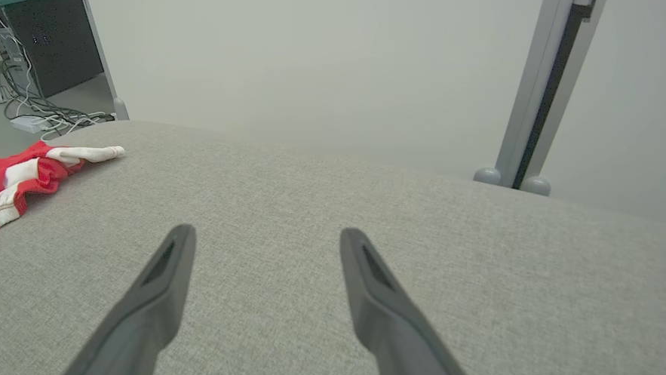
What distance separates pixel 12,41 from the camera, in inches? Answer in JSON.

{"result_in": 63.5}

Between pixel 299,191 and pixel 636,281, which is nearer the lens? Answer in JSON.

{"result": "pixel 636,281"}

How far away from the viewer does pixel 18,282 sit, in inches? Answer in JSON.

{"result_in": 9.2}

